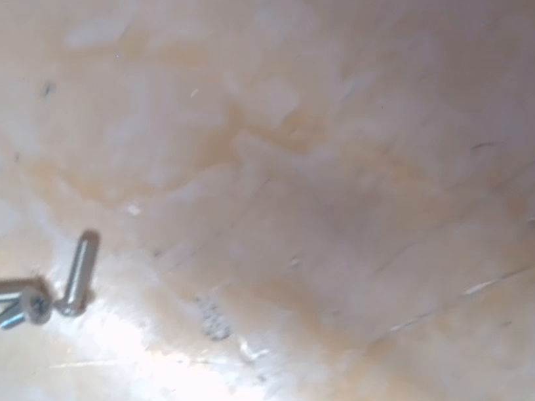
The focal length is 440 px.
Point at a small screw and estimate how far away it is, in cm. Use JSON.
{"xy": [34, 306], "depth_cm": 14.4}
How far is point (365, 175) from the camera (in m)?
0.141
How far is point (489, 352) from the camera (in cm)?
15.5
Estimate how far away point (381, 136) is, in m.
0.139
